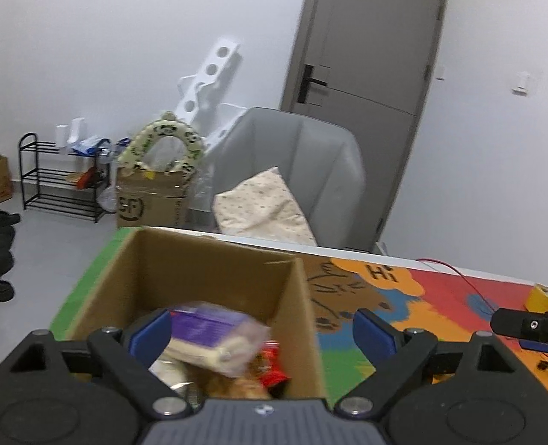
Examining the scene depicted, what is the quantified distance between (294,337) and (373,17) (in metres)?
1.961

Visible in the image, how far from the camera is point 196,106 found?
1620 mm

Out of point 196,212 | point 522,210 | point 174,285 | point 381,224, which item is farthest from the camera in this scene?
point 381,224

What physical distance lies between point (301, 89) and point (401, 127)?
2.244 feet

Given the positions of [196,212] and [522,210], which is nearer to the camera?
[522,210]

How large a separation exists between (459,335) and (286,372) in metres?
0.314

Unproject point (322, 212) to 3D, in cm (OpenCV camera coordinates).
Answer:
(15.6, -3.2, 102.6)

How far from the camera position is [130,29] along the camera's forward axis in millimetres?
1495

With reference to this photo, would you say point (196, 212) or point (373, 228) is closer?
point (196, 212)

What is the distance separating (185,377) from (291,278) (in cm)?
13.1

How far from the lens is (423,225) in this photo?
1.677 m

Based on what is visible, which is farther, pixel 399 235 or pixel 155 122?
pixel 399 235

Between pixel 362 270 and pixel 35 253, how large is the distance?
1676 mm

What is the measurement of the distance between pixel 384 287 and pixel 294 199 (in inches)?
22.54

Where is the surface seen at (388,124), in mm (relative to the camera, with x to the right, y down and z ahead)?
(721, -622, 1853)

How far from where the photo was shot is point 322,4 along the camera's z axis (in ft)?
4.988

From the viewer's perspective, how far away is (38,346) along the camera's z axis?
73 mm

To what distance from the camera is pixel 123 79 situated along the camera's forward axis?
1621 millimetres

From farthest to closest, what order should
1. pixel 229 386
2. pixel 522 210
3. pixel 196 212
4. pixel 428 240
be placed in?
1. pixel 196 212
2. pixel 428 240
3. pixel 522 210
4. pixel 229 386

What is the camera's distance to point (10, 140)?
1664 mm

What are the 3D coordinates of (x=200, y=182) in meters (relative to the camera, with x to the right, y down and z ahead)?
(-0.406, -0.224, 1.743)

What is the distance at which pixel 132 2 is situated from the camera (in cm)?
142.2

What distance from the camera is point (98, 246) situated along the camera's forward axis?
1583 millimetres
